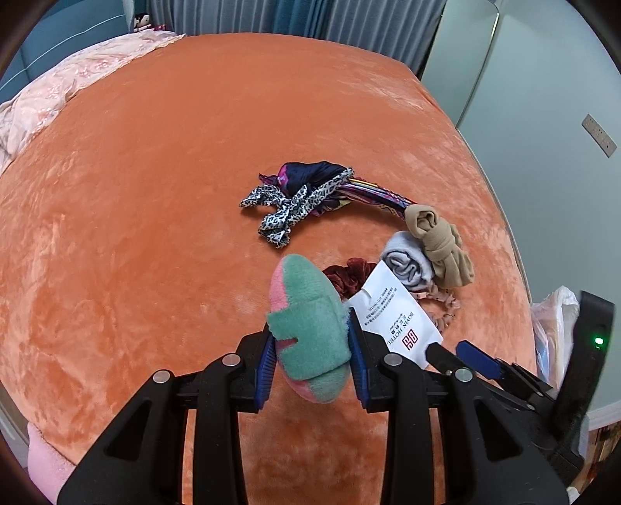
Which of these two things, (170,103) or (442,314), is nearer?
(442,314)

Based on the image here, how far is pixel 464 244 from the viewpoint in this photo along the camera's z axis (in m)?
0.303

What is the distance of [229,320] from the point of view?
0.660 feet

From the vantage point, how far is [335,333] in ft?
0.314

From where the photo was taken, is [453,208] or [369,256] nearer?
[369,256]

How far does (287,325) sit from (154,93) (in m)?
0.682

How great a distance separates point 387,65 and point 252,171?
1.051 metres

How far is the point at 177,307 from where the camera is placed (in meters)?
0.196

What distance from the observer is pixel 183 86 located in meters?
0.445

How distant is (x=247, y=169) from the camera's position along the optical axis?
303 millimetres

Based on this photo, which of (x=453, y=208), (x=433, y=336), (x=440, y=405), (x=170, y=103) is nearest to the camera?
(x=440, y=405)

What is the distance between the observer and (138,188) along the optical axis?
260mm

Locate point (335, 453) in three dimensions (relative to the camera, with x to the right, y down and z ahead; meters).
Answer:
(0.021, 0.173, 0.150)

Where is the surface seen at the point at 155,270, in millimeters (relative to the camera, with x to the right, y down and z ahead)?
(-162, 19, 210)

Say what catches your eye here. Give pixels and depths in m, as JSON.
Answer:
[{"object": "dark patterned scarf", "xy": [311, 175], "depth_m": 0.254}, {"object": "bedspread", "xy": [136, 194], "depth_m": 0.253}, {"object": "fuzzy green-and-pink plush toy", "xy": [307, 323], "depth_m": 0.093}]

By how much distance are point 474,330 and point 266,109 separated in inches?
19.71

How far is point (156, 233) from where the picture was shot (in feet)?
0.759

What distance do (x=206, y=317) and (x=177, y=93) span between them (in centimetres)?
54.6
